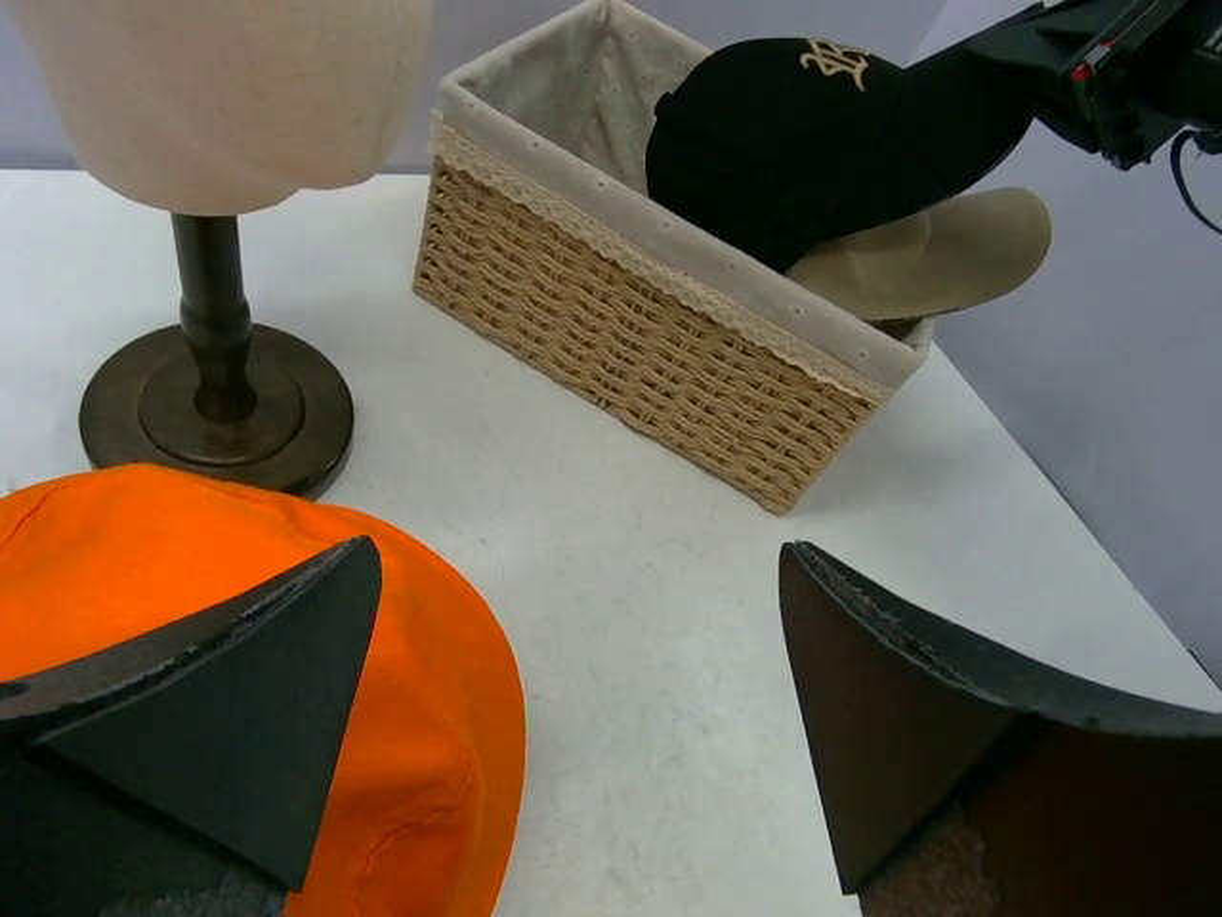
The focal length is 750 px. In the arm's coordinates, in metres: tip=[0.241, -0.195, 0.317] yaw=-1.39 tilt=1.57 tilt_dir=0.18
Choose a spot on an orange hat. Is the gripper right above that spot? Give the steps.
Orange hat: at (155, 543)
Going straight down, the gripper lands at: (401, 863)
Offset right in the picture ≈ -0.091 m
Offset up in the picture ≈ 0.017 m
Picture right, in the arm's axes = (cos(yaw), sin(yaw)) = (cos(-1.39), sin(-1.39)) = (0.180, -0.984)
Picture up, in the arm's axes = (-sin(yaw), cos(yaw)) = (0.984, 0.180)
Move = offset right × picture right + offset up × picture up = -0.091 × (0.180, -0.984) + 0.017 × (0.984, 0.180) = (0.000, 0.093) m
Target = tip + move = (0.241, -0.195) + (0.000, 0.093) = (0.241, -0.102) m
Length of the move = √(0.000² + 0.093²) = 0.093 m
Lined up (within 0.02 m)? 0.093 ≥ 0.02, so no
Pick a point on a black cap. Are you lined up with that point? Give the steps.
Black cap: at (791, 144)
Going straight down, the gripper lands at: (401, 863)
Offset right in the picture ≈ 0.131 m
Offset up in the picture ≈ 0.340 m
Picture right, in the arm's axes = (cos(yaw), sin(yaw)) = (cos(-1.39), sin(-1.39)) = (0.180, -0.984)
Picture up, in the arm's axes = (-sin(yaw), cos(yaw)) = (0.984, 0.180)
Move = offset right × picture right + offset up × picture up = 0.131 × (0.180, -0.984) + 0.340 × (0.984, 0.180) = (0.358, -0.068) m
Target = tip + move = (0.241, -0.195) + (0.358, -0.068) = (0.599, -0.263) m
Length of the move = √(0.358² + (-0.068)²) = 0.364 m
Lined up (within 0.02 m)? 0.364 ≥ 0.02, so no
